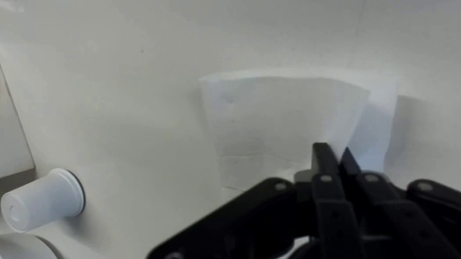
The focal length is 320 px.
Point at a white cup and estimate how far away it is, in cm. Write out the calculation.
Pixel: (45, 201)
Edge pixels: (35, 180), (49, 222)
Apparent size = √((49 − 35)² + (222 − 180)²) = 44 px
Real size ≈ 4.0 cm
Depth = focal length × real size / apparent size = 320 × 4.0 / 44 = 29.1 cm
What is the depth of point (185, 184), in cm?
25.2
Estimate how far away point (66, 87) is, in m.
0.287
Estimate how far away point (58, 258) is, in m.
0.343
